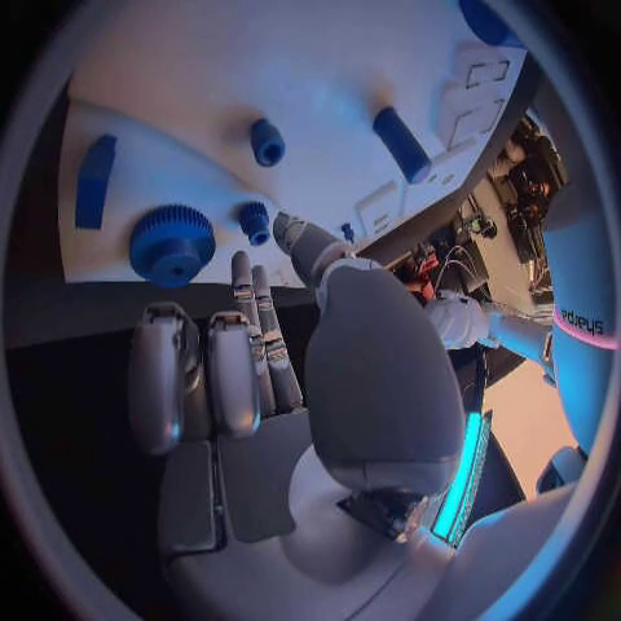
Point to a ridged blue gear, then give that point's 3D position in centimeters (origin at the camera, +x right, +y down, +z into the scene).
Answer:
(171, 241), at (-8.5, -3.5, 8.8)

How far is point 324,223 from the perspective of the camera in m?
0.18

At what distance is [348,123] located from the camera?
0.07 metres

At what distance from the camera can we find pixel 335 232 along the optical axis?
21.2 cm

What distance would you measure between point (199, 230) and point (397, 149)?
0.13 m

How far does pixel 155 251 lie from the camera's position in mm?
84

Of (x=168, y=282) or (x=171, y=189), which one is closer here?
(x=171, y=189)

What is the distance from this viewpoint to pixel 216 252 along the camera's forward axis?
0.464 feet

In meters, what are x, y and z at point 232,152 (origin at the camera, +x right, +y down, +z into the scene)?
(-0.034, -0.058, 0.063)

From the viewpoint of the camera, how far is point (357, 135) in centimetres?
8.4

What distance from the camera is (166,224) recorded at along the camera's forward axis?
79mm

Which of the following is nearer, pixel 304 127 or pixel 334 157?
pixel 304 127

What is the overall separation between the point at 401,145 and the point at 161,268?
0.16 m

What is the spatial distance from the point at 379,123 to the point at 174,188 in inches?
4.73

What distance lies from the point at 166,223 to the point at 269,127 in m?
0.07

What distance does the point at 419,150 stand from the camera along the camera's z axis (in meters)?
0.06

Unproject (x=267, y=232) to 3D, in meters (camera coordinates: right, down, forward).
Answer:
(-0.027, -0.044, 0.116)
